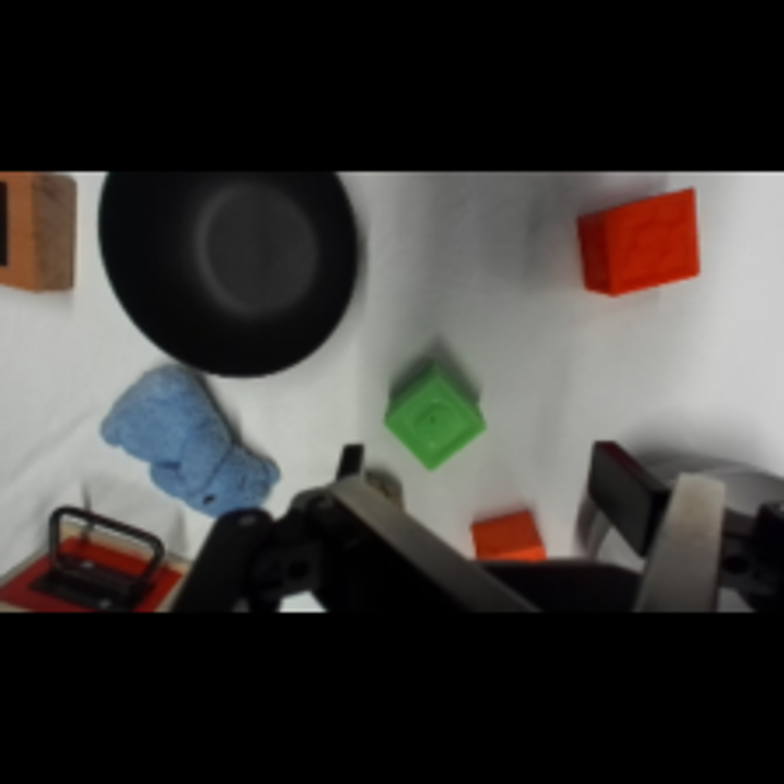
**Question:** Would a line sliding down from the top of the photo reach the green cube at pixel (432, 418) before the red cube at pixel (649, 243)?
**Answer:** no

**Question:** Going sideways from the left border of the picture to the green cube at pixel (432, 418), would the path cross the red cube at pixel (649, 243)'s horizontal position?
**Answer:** no

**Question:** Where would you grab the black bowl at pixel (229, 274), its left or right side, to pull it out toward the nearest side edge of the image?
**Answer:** left

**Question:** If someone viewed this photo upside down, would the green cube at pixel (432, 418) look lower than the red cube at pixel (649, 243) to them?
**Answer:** no

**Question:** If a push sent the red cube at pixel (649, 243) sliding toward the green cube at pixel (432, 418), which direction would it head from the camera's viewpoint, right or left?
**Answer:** left

